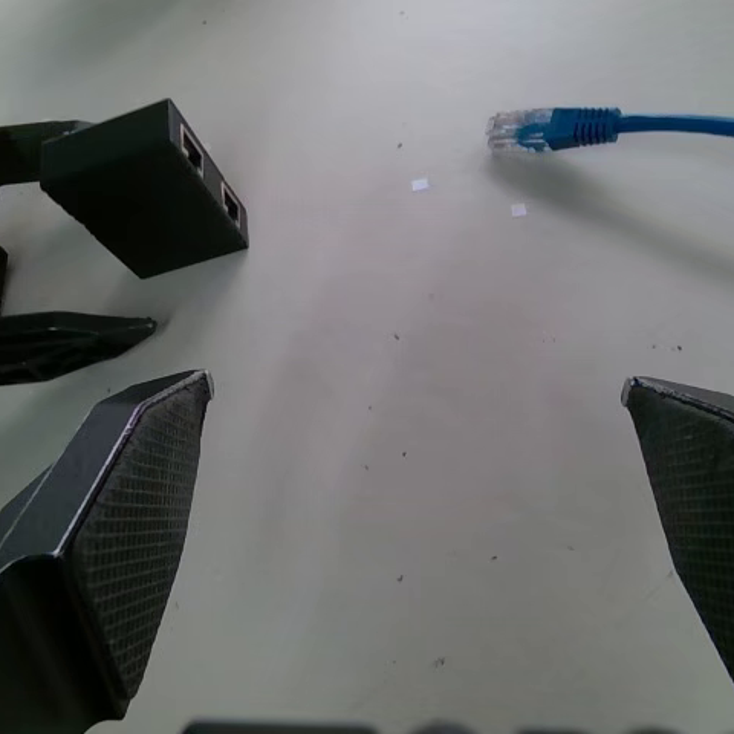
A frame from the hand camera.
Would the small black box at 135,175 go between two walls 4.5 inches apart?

yes

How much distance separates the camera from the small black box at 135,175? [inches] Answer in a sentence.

The camera sees the small black box at 135,175 at a depth of 7.0 inches.

